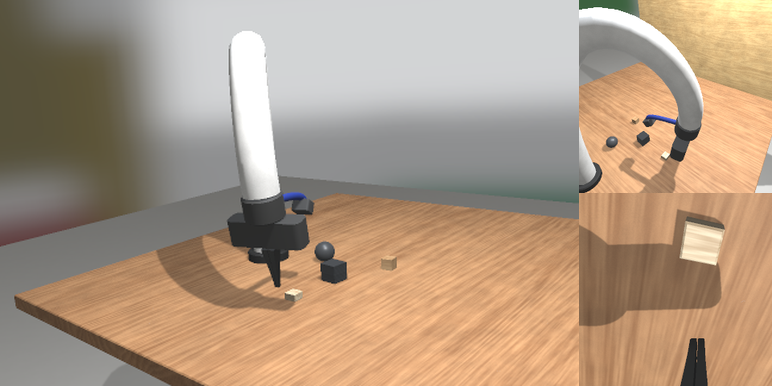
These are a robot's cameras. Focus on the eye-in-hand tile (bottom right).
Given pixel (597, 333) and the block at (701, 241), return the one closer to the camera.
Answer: the block at (701, 241)
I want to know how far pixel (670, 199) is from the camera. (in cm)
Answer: about 13.9 centimetres
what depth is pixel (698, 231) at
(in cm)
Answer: about 13.1 centimetres
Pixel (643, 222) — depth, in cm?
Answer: about 14.8 centimetres
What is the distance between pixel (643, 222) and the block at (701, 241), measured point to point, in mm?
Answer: about 40 millimetres
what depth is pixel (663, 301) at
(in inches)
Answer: about 6.9 inches
